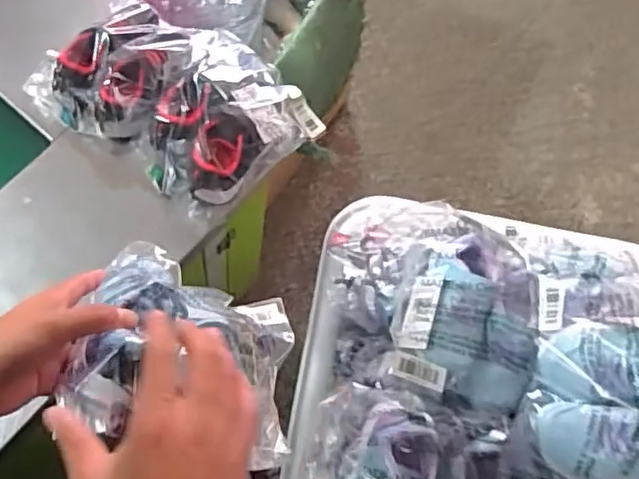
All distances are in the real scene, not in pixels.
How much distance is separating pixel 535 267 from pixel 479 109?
1091 mm

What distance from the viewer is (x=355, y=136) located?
1.65 meters

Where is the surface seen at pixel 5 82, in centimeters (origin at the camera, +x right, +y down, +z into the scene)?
(-52.2, -25.9, 92.9)

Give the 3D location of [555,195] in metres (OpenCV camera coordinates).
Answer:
(0.586, -0.122, 1.646)

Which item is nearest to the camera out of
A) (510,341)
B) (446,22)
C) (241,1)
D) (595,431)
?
(595,431)

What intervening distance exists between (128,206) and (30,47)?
1.265ft

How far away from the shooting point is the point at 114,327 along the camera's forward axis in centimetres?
44.6

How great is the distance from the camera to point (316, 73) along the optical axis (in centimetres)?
108.0

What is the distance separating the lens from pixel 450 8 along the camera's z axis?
1.85 meters

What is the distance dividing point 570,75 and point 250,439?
167.9 centimetres

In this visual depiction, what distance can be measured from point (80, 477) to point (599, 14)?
6.493 feet

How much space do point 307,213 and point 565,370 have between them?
3.249 feet

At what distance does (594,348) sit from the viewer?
0.62 meters

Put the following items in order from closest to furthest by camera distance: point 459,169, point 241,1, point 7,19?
point 7,19
point 241,1
point 459,169

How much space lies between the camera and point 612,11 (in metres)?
1.90

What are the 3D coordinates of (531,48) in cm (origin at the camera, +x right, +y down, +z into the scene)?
(60.5, -56.1, 181.9)

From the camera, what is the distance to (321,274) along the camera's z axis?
2.677ft

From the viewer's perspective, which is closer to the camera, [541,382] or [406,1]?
[541,382]

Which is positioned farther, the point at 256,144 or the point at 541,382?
the point at 256,144

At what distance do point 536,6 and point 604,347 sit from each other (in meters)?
1.53

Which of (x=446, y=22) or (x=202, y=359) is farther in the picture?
(x=446, y=22)

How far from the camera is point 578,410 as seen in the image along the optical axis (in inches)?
23.81

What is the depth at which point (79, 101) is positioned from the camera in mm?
750
